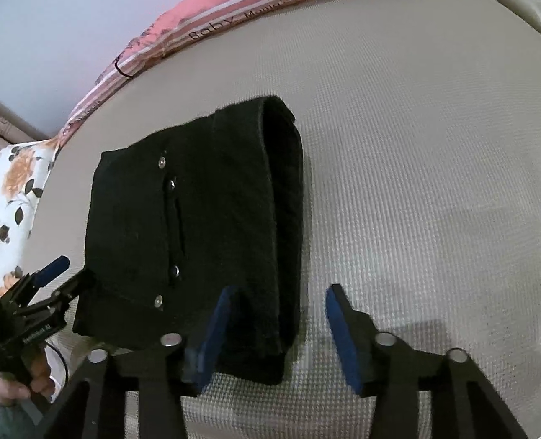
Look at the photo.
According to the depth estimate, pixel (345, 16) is 10.8 inches from the camera.
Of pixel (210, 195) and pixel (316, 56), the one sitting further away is pixel (316, 56).
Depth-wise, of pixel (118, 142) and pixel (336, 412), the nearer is pixel (336, 412).
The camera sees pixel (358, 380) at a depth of 2.6 inches.
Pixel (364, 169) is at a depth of 7.3 inches.
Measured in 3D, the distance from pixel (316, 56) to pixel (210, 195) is 8.8 inches.
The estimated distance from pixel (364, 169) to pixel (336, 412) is 6.8 inches.
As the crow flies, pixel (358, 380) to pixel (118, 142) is 18.5 inches.
